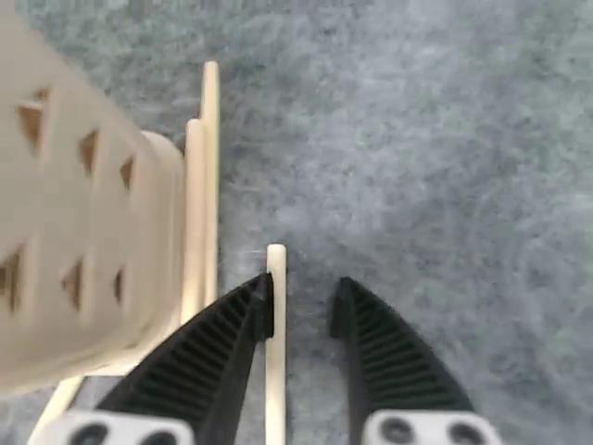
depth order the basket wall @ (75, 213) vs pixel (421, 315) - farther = pixel (421, 315)
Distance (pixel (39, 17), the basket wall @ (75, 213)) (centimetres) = 11.1
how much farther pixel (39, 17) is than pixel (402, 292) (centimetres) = 2.4
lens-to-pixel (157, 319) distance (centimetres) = 11.6
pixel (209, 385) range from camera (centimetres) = 8.7
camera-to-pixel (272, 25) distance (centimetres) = 14.0
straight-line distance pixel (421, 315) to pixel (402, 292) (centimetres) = 0.8
